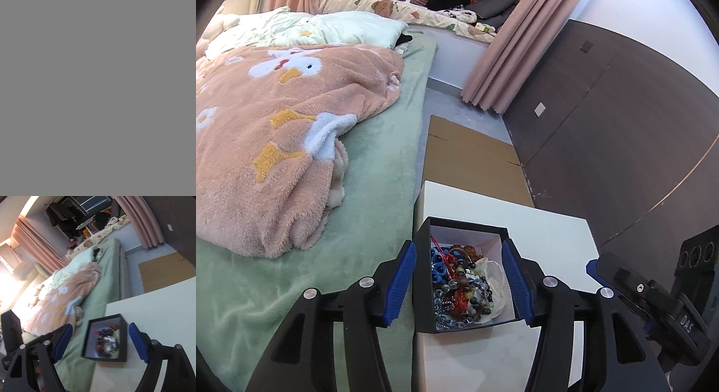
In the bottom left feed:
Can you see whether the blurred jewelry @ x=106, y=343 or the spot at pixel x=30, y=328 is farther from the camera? the spot at pixel x=30, y=328
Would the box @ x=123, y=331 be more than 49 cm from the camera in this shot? nope
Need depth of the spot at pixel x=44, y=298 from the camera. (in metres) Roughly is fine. roughly 1.12 m
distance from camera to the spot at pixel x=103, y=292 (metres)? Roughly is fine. roughly 0.46 m
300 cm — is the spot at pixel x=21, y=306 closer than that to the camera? yep
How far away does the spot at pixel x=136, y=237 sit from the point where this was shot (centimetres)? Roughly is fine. roughly 129 cm
